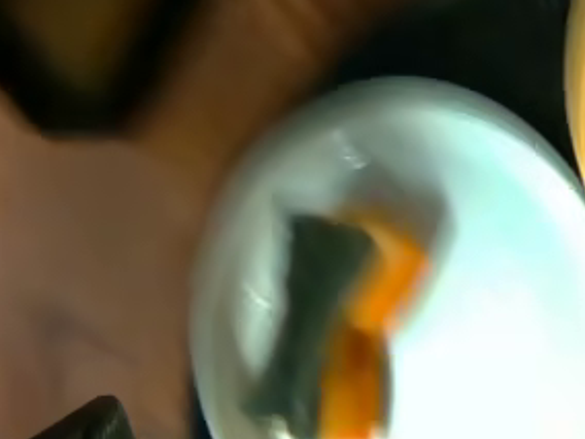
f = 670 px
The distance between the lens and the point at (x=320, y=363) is 25 centimeters.
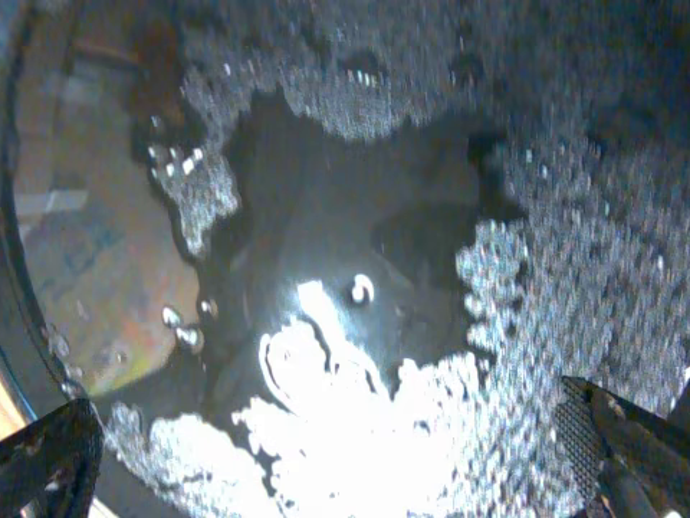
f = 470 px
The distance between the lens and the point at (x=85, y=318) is 24 centimeters.
